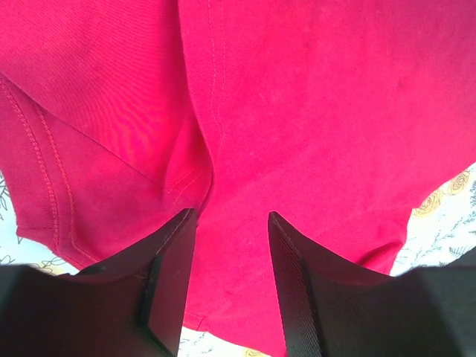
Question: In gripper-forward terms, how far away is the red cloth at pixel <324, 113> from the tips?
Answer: 8.0 centimeters.

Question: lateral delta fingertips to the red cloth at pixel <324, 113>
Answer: 6.4 centimeters to the right.

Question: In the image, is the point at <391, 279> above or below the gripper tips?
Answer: Below.

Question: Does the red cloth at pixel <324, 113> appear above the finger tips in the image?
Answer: Yes.

